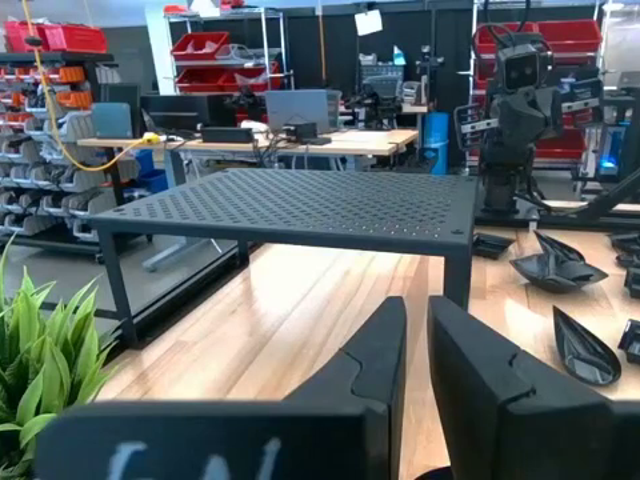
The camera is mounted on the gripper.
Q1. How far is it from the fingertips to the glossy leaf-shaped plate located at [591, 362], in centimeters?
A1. ~33.2 cm.

